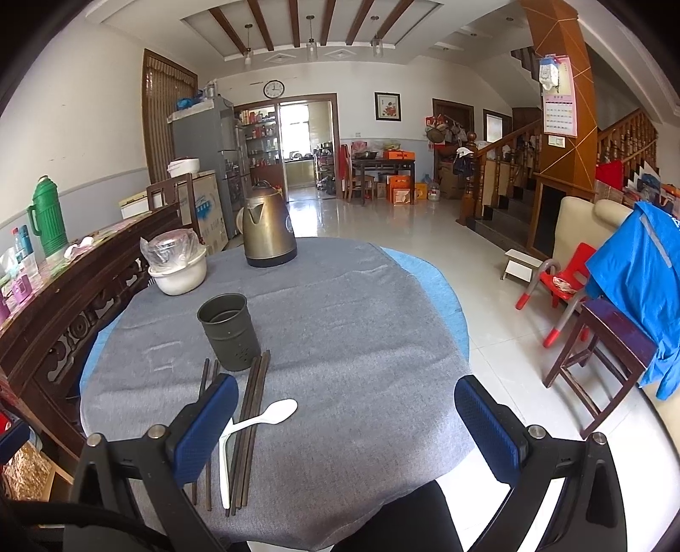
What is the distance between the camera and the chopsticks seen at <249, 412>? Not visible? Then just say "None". about 0.31 m
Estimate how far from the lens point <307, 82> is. about 3.22 m
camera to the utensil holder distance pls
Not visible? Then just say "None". about 0.36 m
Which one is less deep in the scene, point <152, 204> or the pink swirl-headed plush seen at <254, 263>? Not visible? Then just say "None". None
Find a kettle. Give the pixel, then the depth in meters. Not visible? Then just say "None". <268, 229>, 0.66 m
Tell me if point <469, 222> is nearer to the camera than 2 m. no
